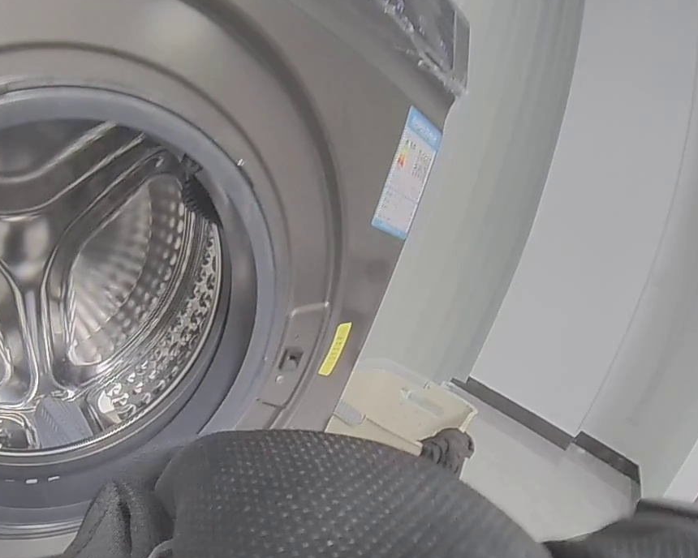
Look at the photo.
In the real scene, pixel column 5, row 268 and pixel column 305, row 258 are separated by 358 mm, point to point.
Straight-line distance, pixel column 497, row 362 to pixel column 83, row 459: 2498 mm.
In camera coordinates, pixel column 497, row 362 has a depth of 2518 mm.
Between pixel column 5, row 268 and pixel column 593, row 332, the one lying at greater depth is pixel column 593, row 332.
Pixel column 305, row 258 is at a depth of 354 mm.
